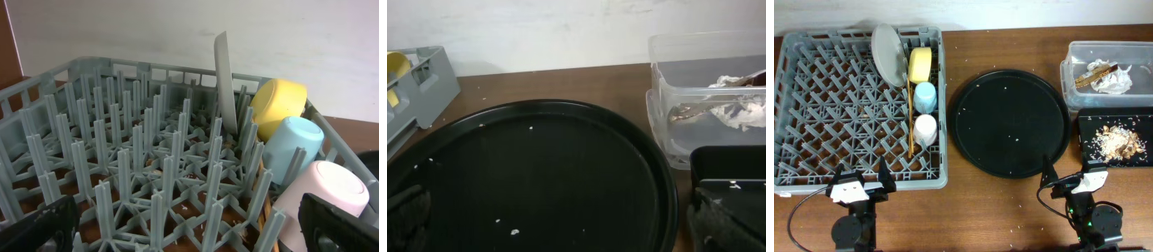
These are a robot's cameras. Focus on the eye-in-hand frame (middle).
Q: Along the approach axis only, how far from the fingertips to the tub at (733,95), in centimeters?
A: 17.1 centimeters.
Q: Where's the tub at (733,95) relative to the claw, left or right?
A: Right.
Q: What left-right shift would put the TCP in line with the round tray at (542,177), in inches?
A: Left 0.8 inches.
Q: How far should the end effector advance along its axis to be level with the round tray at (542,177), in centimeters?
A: 19.1 centimeters.
